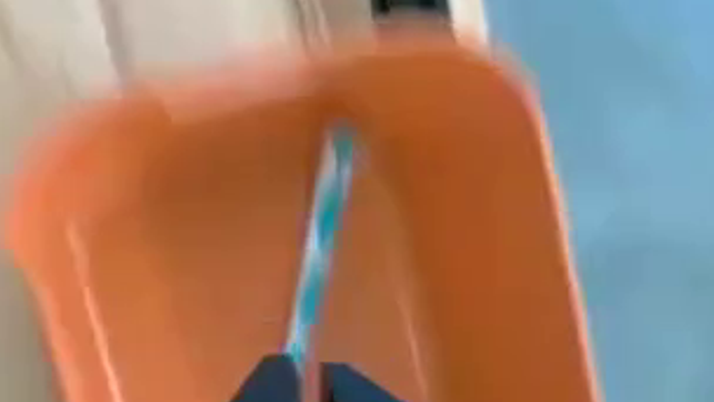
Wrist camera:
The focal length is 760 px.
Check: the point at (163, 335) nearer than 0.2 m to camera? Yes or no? No.
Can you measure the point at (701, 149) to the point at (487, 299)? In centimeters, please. Roughly 124.0 cm.
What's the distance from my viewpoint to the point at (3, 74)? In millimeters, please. Roughly 239 mm.
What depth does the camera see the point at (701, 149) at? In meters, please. Roughly 1.375 m.
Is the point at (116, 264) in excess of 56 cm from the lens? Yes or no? No.
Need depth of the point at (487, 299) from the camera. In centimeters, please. Roughly 25.9 cm.
